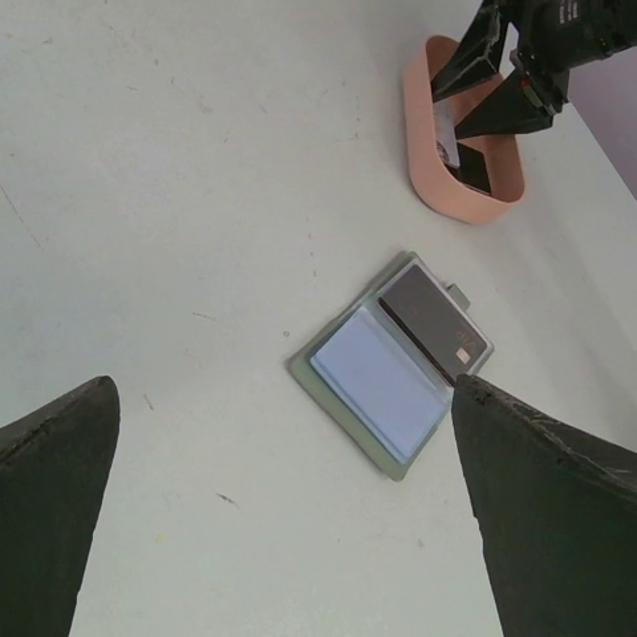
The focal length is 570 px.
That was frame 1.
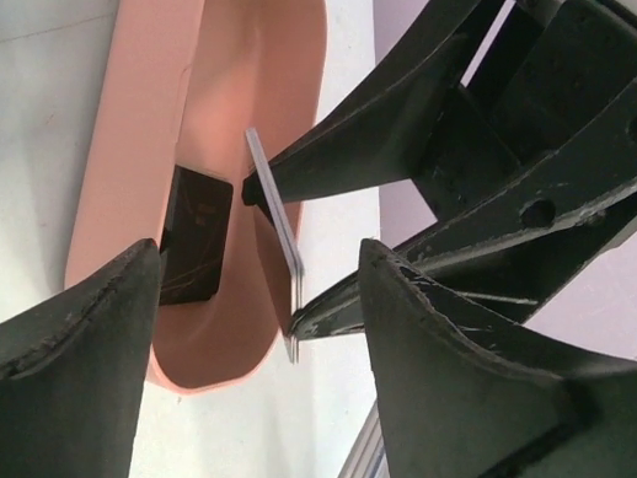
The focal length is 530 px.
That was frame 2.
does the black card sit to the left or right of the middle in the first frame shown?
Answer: Right
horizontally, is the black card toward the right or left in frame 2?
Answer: Left
